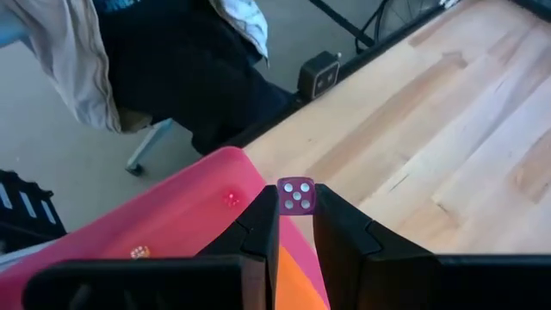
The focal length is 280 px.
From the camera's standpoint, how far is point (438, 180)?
0.337m

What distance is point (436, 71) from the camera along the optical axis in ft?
1.372

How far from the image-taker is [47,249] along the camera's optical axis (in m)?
0.224

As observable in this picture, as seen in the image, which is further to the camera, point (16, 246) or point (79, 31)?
point (79, 31)

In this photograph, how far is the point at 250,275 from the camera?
0.045 metres

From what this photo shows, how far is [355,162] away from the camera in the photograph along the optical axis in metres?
0.344

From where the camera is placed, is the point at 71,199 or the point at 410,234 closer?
the point at 410,234

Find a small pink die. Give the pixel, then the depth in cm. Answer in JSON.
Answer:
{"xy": [296, 195], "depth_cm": 10.4}

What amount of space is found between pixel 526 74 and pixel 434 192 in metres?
0.272

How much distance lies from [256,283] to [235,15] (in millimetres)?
829

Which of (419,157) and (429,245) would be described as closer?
(429,245)

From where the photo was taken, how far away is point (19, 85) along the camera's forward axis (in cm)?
140.1

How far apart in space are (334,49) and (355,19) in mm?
311

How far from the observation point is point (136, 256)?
0.280 metres

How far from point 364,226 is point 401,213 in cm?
27.8

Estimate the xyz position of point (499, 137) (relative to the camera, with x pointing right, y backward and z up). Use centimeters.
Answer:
(30.0, -36.8, 2.2)

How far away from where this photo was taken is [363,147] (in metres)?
0.354

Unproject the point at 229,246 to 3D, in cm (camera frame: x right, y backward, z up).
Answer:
(-1.0, -6.2, -2.1)
